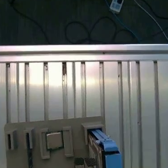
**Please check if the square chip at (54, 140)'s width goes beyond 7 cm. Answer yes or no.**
no

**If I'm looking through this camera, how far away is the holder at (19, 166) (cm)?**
36.2 cm

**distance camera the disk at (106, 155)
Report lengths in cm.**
21.9 cm

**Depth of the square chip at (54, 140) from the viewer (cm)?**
35.7 cm

